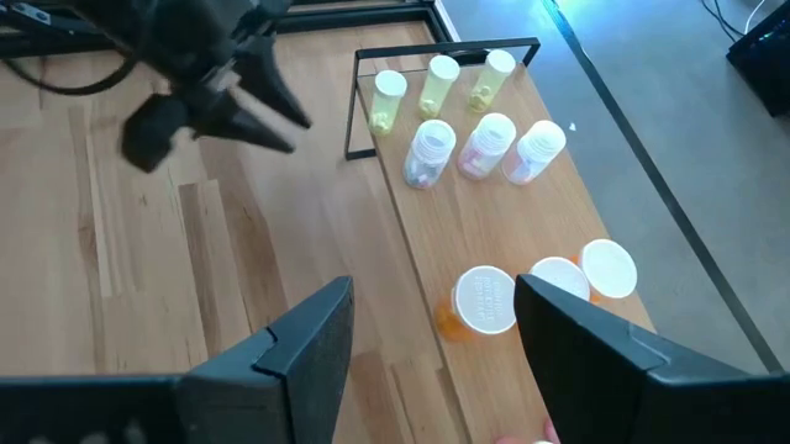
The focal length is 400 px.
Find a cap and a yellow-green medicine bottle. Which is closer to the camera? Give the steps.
Cap: at (484, 290), depth ~ 26.6 cm
Yellow-green medicine bottle: at (500, 62), depth ~ 36.3 cm
Depths: 26.6 < 36.3
Closer: cap
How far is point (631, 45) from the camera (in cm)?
215.8
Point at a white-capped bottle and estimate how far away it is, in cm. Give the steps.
Location: (541, 143)
Endpoints: (508, 179), (558, 126)
Size in pixels = sqrt((558 - 508)**2 + (179 - 126)**2) = 73 px
Real size ~ 6.5 cm
Distance from the camera = focal length * real size / size in pixels = 400 * 6.5 / 73 = 35.6 cm
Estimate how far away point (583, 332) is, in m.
0.07
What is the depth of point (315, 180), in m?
0.51
